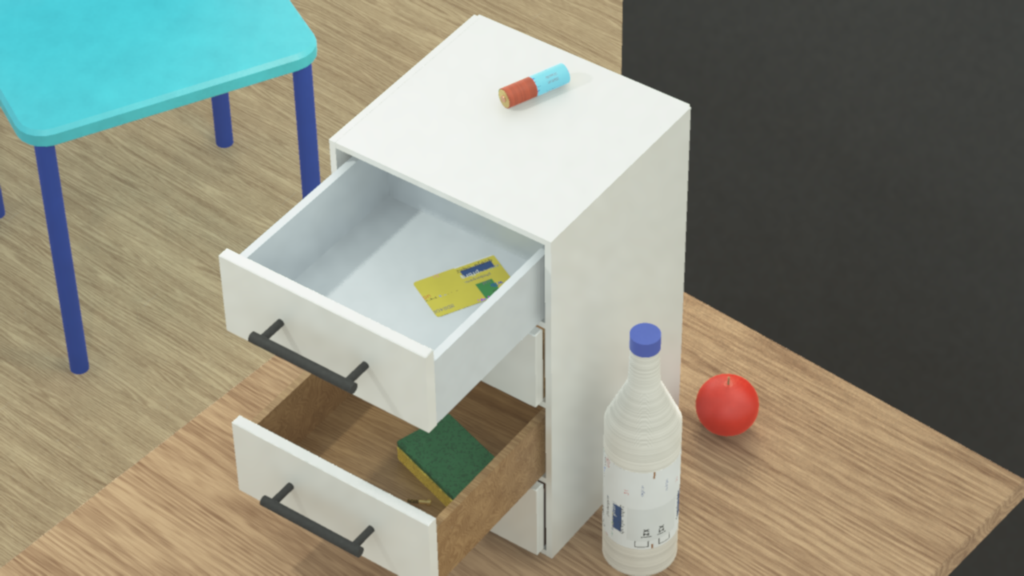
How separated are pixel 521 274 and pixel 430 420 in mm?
161

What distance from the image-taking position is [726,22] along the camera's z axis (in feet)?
10.838

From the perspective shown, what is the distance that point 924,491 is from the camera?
2979 millimetres

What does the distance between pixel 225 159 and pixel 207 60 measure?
56.7 cm

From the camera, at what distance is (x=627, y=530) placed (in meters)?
2.856

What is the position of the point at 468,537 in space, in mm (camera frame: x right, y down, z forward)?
(-42, 238, 2759)

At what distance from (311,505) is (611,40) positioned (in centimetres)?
211.5

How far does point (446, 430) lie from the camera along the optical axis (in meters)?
2.854

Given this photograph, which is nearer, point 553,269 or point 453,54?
point 553,269

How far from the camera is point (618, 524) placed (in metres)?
2.857

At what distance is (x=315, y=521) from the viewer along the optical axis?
278.4cm

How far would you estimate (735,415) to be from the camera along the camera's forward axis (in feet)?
9.842

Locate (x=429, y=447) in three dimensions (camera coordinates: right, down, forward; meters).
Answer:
(-0.081, 0.157, 2.837)

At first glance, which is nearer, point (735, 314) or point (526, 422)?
point (526, 422)

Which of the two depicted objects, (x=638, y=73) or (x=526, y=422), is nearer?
(x=526, y=422)

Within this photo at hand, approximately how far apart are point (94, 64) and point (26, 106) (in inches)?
4.88

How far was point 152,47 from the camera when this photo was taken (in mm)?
4019
